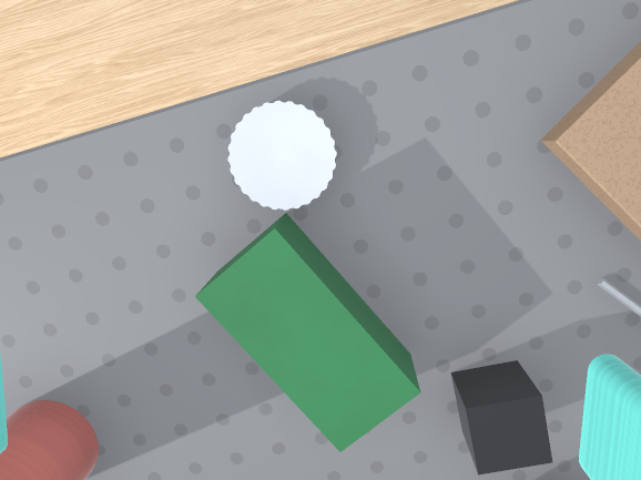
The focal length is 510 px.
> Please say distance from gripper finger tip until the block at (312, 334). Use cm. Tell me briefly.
Looks like 13.9cm.
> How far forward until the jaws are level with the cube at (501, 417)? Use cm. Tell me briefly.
13.8cm or so.
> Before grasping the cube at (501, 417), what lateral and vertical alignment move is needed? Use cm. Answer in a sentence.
Shift 8.6cm right and 8.0cm down.
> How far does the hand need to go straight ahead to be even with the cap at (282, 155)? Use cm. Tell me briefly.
15.9cm.
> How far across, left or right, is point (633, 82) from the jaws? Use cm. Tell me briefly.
13.9cm right or so.
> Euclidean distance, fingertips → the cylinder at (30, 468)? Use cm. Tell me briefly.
About 21.8cm straight-line.
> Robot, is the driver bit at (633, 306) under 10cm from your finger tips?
nope
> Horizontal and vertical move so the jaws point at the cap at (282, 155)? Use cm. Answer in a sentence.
Shift 1.9cm left and 4.2cm up.
